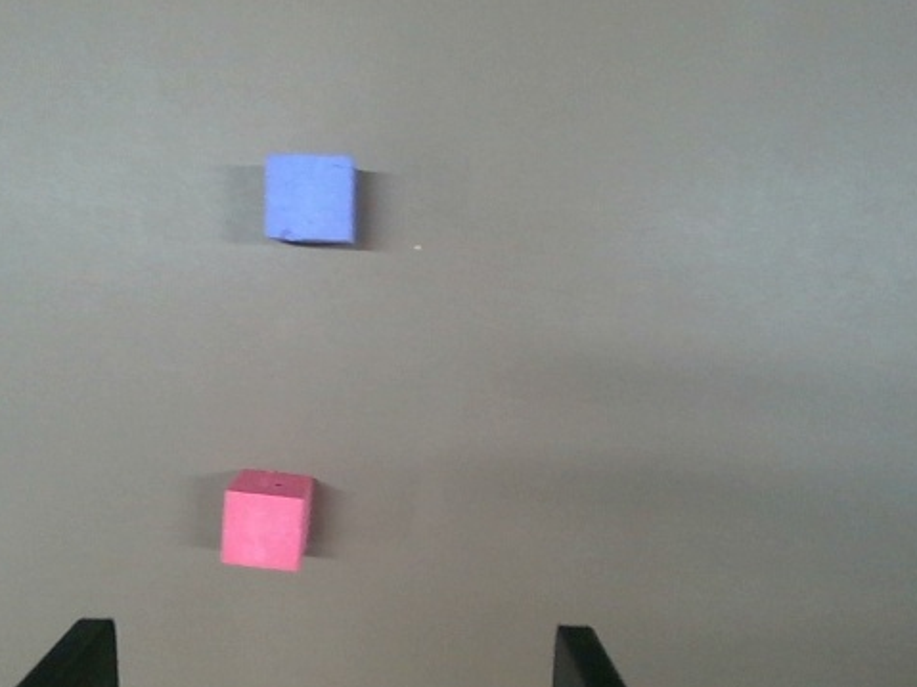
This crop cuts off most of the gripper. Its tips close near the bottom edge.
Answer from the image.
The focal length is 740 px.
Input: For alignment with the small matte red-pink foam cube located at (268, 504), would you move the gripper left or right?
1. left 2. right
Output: 1
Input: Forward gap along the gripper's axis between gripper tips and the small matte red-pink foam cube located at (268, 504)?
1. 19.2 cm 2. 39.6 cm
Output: 2
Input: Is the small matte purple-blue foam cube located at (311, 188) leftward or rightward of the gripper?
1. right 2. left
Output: 2
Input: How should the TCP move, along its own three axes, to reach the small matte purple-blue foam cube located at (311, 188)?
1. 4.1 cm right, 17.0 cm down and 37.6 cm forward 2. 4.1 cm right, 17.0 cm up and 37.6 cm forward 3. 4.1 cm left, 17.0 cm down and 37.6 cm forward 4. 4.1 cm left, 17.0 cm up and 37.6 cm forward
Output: 4
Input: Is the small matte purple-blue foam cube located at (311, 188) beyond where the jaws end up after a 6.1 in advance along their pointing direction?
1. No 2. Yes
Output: 2
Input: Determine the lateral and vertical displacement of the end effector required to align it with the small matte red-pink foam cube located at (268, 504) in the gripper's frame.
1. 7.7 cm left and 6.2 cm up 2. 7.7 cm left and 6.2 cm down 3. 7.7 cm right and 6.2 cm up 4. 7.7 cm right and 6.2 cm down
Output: 2
